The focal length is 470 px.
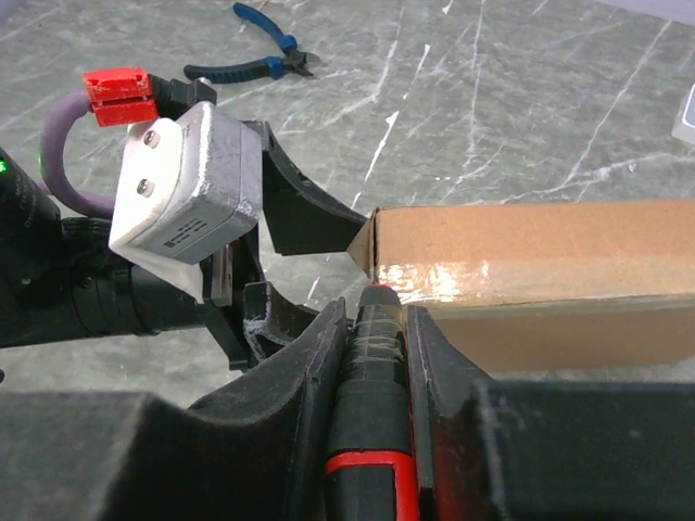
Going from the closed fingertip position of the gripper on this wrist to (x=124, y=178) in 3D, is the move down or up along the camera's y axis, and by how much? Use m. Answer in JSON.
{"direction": "up", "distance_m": 0.046}

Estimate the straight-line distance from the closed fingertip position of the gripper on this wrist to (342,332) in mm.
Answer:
19

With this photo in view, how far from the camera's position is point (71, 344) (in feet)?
1.435

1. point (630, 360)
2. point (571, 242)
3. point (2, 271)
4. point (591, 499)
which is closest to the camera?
point (591, 499)

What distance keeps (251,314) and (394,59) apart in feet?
1.510

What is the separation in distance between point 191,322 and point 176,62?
1.467 feet

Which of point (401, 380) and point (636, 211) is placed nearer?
point (401, 380)

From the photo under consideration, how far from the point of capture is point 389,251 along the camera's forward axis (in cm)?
24.9

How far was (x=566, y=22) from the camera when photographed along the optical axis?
0.565m

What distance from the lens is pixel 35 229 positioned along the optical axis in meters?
0.194

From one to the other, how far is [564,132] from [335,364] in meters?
0.479

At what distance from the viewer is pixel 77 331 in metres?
0.231

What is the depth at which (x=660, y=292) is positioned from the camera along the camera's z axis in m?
0.224

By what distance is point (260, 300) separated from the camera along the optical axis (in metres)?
0.191

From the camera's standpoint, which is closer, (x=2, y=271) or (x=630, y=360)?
(x=2, y=271)

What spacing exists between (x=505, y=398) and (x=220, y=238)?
146 millimetres

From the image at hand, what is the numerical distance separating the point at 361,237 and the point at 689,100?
1.478ft

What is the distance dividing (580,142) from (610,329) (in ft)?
0.941

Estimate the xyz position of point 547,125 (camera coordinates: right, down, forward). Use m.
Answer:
(0.222, -0.150, 0.499)

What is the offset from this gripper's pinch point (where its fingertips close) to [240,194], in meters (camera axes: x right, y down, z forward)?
(-0.046, -0.040, 0.011)

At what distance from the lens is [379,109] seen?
52.5 centimetres

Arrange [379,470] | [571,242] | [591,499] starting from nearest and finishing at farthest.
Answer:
1. [591,499]
2. [379,470]
3. [571,242]

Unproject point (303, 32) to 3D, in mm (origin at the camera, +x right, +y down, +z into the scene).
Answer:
(-52, -281, 585)

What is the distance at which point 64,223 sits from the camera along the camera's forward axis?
0.715 feet

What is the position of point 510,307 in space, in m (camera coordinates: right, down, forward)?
(0.084, 0.024, 0.234)

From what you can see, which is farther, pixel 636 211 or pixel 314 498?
pixel 636 211

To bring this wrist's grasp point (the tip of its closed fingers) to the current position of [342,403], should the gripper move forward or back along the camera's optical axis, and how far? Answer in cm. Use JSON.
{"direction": "back", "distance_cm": 4.6}
